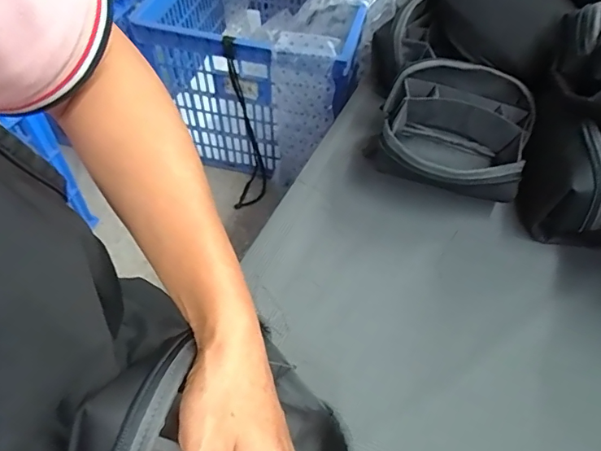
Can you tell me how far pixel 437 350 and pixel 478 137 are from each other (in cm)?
27.4

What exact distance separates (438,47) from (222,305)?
0.535 m

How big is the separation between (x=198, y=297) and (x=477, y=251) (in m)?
0.349

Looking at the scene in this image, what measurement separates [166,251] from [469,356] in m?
0.297

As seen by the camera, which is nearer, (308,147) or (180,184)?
(180,184)

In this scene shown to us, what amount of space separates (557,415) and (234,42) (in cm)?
137.9

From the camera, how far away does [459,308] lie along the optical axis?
44.4 centimetres

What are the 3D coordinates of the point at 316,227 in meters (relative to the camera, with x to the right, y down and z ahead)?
(0.019, 0.004, 0.509)

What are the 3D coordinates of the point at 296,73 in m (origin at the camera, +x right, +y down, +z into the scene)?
(-0.007, -0.451, 1.420)

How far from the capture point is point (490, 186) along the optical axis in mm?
486

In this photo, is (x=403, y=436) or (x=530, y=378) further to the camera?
(x=530, y=378)

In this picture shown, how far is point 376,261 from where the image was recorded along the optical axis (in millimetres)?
485

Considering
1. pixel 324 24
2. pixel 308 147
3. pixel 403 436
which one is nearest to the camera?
pixel 403 436

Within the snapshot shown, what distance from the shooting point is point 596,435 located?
1.201ft

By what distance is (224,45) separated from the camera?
4.934 feet

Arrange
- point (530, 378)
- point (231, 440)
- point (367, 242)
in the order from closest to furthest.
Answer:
1. point (231, 440)
2. point (530, 378)
3. point (367, 242)

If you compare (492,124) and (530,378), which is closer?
(530,378)

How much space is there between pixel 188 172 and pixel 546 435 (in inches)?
14.34

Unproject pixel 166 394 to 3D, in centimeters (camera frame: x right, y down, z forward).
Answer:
(-6.8, 8.7, 23.0)

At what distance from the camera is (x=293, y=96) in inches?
57.59

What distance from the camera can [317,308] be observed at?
17.50 inches

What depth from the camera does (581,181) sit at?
1.430ft

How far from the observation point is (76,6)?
24.4 cm
